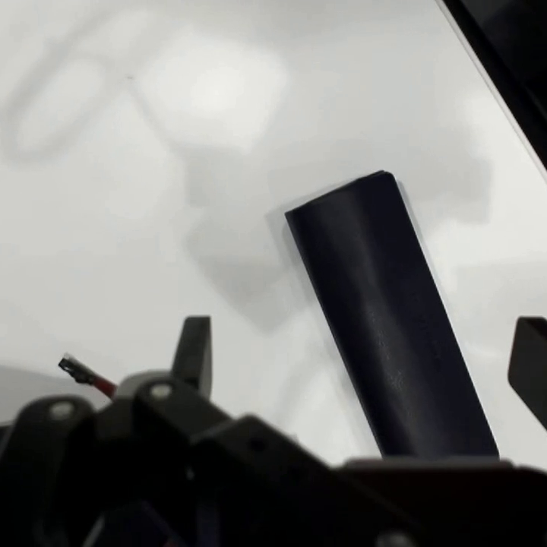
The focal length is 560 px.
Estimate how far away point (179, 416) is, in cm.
10.7
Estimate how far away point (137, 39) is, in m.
0.31
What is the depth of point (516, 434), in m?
0.31
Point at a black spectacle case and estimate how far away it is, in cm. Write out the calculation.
Position in the image: (395, 318)
Edge pixels: (338, 350), (444, 310)
Apparent size = sqrt((444 - 338)^2 + (350 - 310)^2) = 113 px
True size: about 5.8 cm
Distance = focal length * true size / apparent size = 560 * 5.8 / 113 = 28.7 cm
